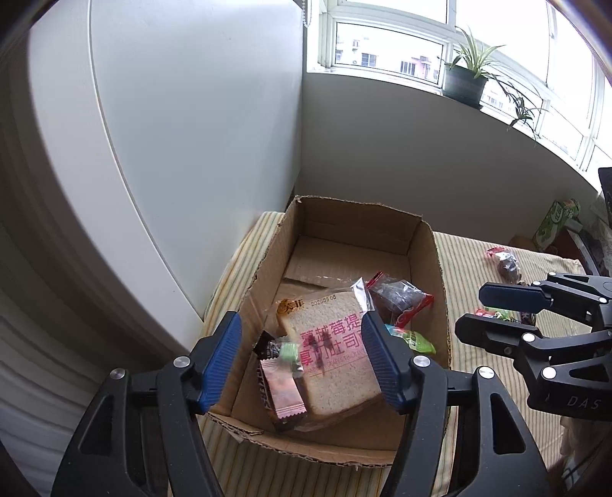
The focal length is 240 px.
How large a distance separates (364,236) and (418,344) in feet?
0.54

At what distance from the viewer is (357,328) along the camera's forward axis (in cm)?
18.3

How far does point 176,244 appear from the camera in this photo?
16.8 cm

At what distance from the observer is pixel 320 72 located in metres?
0.51

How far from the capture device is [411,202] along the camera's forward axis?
0.75m

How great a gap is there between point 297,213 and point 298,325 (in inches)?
5.79

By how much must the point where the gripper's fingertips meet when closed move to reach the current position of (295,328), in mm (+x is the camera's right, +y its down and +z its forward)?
(-5, 28, 60)

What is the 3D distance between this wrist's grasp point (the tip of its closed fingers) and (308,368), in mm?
66

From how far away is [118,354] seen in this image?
0.21 metres

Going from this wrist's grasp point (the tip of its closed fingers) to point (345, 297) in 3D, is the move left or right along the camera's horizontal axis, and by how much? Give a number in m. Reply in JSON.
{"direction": "right", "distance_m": 0.039}

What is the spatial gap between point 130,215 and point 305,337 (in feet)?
0.51

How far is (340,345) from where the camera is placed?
0.583 feet

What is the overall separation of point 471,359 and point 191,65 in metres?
0.39

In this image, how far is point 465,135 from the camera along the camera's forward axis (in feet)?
1.74

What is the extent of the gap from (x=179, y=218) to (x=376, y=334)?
16.0cm

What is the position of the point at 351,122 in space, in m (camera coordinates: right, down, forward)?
(0.146, -0.383, 0.597)

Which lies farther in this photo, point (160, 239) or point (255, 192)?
point (255, 192)

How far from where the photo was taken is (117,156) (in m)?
0.09

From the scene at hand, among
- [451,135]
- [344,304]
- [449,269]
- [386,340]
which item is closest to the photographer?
[386,340]

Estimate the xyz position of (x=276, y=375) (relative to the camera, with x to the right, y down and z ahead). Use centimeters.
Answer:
(-1.8, 9.1, 15.9)

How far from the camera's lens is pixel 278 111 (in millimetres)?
383

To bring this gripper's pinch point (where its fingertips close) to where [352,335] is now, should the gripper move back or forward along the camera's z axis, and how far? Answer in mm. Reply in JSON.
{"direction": "forward", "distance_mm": 50}

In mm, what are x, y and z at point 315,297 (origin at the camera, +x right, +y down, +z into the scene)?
(12, 39, 208)

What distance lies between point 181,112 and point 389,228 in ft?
0.85

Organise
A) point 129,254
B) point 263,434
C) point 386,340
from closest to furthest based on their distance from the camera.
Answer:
point 386,340 → point 129,254 → point 263,434

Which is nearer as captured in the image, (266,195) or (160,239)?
(160,239)

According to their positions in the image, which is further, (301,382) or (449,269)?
(449,269)
